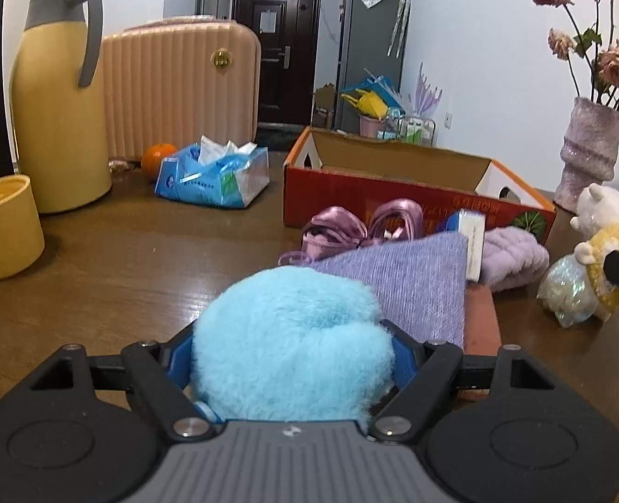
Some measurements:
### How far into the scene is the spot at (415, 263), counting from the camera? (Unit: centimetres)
19.9 cm.

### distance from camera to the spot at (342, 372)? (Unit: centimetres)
10.7 cm.

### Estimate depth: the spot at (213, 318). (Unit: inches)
4.7 in.

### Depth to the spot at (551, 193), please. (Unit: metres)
0.643 m.

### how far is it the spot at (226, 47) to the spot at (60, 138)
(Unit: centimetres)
26.3 cm.

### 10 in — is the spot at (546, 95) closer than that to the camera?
No.

